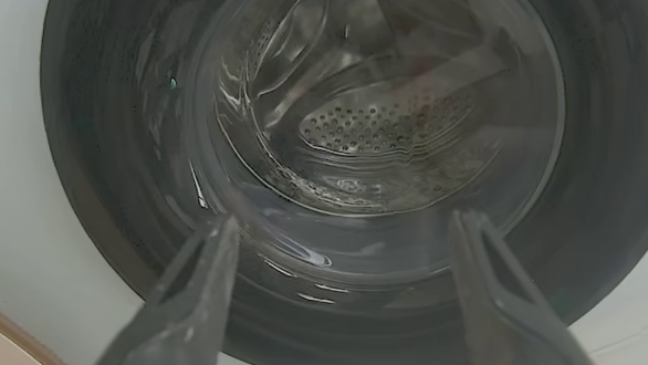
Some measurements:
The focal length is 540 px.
Question: How far back from the lens is pixel (195, 211), in centimetres? Format: JSON
Answer: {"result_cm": 48}

Question: Tell me by how much pixel (82, 299) is farther from the camera than pixel (564, 25). Give it in centimetres. Format: JSON
Answer: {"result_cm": 18}

Question: For this image, determine the depth of pixel (31, 44). Give it in centimetres. Format: JSON
Answer: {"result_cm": 43}

Question: Pixel (93, 288) and pixel (495, 29): which is further from the camera? Format: JSON
Answer: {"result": "pixel (93, 288)"}

